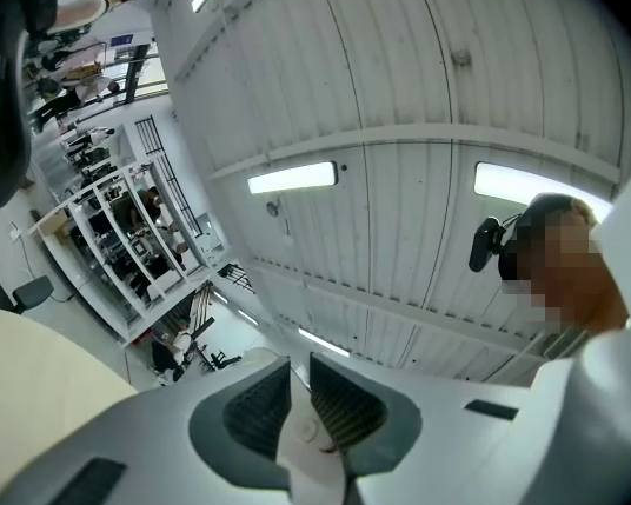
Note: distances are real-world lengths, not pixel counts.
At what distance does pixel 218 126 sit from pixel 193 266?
259.4 centimetres

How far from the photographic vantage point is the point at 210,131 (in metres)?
2.42

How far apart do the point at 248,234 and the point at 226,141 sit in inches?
71.04

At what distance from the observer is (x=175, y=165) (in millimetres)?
5961

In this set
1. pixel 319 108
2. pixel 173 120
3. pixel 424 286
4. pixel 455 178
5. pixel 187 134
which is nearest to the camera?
pixel 455 178

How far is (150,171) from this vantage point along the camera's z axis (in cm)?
199.9

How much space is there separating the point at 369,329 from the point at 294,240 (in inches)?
81.04

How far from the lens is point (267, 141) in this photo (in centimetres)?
204.1

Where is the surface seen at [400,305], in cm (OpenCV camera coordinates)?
(116.1, 69.8, 224.6)

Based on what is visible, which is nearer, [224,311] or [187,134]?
[187,134]

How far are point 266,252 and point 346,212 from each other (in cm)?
206.7

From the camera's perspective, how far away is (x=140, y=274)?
2.14 m

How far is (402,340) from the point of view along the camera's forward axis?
270.1 cm

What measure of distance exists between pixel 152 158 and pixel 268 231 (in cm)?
214.9

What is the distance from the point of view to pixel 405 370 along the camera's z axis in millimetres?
3070

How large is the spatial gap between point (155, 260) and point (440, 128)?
3799 millimetres

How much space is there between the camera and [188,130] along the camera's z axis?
2425mm

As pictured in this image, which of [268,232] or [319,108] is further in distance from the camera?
[268,232]

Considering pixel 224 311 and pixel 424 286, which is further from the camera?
pixel 224 311

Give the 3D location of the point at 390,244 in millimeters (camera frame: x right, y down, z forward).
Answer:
(839, -99, 1952)

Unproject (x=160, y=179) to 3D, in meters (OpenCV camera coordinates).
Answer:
(-2.143, -1.084, 1.926)

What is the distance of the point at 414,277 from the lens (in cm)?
197.9

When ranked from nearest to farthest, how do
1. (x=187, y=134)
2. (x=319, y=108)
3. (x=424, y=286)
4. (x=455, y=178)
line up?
1. (x=455, y=178)
2. (x=319, y=108)
3. (x=424, y=286)
4. (x=187, y=134)
